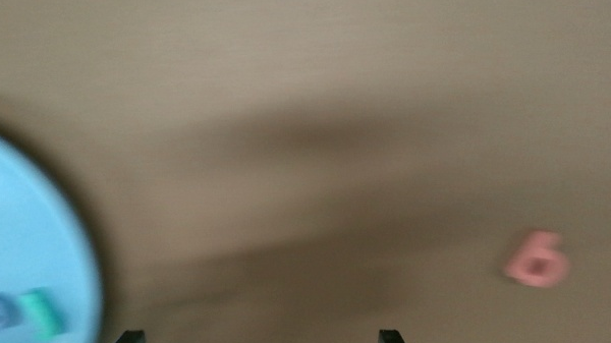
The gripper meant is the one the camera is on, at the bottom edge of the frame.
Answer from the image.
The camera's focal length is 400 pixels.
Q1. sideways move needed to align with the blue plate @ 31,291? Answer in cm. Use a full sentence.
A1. Taken left-right from the claw, the blue plate @ 31,291 is located 14.4cm left.

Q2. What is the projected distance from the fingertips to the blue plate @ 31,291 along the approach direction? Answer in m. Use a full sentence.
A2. The forward offset of the blue plate @ 31,291 from the gripper's fingertips along the gripper's axis is 0.070m.

